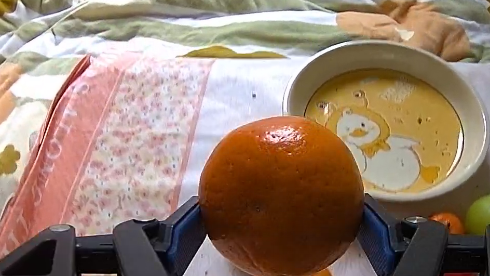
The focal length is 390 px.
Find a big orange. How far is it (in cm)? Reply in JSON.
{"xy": [281, 197], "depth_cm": 11.5}
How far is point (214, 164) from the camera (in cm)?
12.7
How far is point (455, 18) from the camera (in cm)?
76.5
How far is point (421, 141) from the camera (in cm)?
35.6
